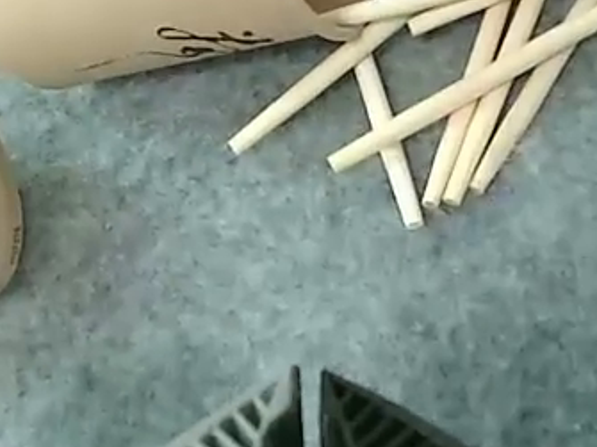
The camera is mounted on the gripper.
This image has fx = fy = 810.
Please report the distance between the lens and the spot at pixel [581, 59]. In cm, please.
15.9 cm.

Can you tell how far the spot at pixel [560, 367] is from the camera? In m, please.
0.141 m.

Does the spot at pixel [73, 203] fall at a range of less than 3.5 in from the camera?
No.

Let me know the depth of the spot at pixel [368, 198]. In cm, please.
16.4 cm.

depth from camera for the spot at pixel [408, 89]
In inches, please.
6.8 in.

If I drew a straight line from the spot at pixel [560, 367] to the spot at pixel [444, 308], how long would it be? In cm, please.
2.4 cm.

